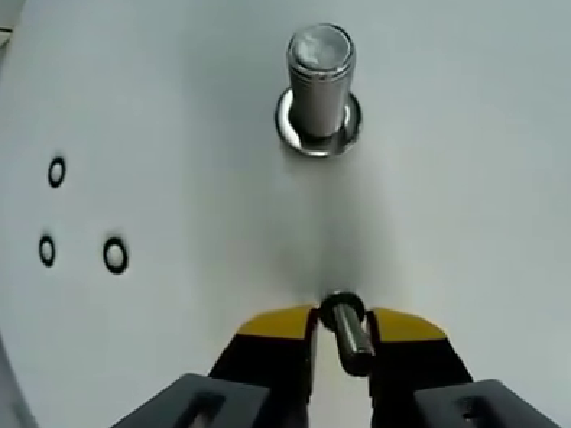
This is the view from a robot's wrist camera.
Report the depth value at the point at (386,146).
(a) 13.2 cm (b) 7.1 cm

(a)

Tell me the distance from the viewpoint to the point at (393,116).
(a) 24.2 cm (b) 13.3 cm

(b)

Say which is more distant from the camera: the point at (181,366) or the point at (304,370).
(a) the point at (304,370) (b) the point at (181,366)

(b)

How far away does the large steel bolt @ (321,86) sit from the point where this was shot?
(a) 13.3 cm (b) 23.0 cm (c) 39.6 cm (d) 7.7 cm

(d)

Distance of the point at (499,365) from the lens?
(a) 7.4 cm (b) 11.7 cm (c) 18.5 cm (d) 4.7 cm

(b)

What's the range from the camera to the point at (353,7)?
(a) 14.0 cm (b) 26.3 cm

(a)

